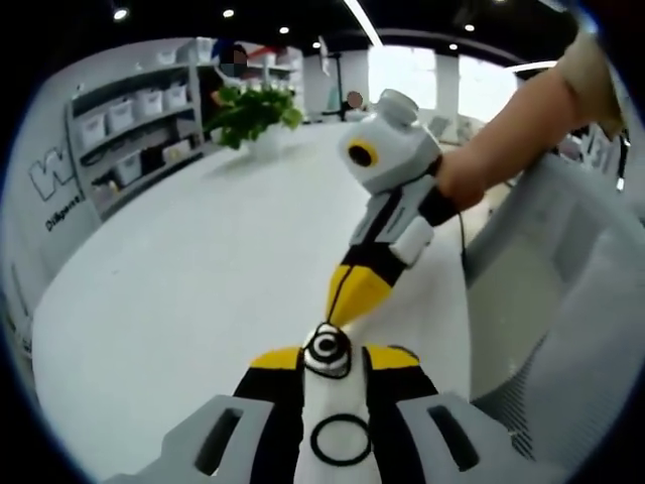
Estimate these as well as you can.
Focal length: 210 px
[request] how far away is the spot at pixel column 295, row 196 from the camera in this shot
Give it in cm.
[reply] ~44 cm
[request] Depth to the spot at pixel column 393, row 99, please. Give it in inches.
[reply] ~5 in
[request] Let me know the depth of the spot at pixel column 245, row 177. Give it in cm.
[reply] ~58 cm
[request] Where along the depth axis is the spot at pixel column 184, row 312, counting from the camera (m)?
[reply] ~0.21 m
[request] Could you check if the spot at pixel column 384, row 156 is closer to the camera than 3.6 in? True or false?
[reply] False
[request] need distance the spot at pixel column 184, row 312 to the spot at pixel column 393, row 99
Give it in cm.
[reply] ~31 cm
